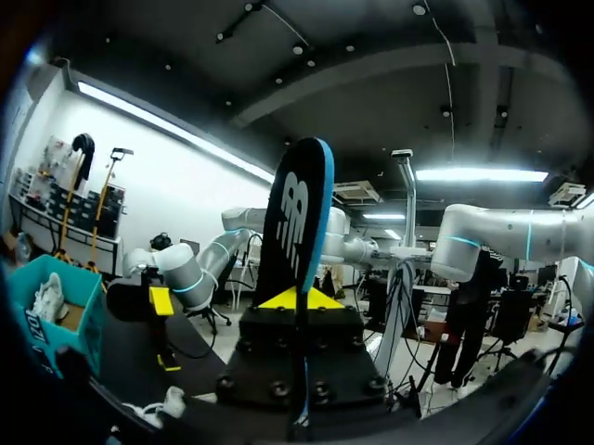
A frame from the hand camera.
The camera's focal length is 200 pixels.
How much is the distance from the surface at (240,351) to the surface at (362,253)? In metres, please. 0.765 m
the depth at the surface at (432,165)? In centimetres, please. 362.2 cm
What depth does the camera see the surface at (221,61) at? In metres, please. 2.136 m
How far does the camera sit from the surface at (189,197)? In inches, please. 118.8 in
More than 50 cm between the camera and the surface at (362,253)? yes
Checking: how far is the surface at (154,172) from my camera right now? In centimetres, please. 247.5 cm
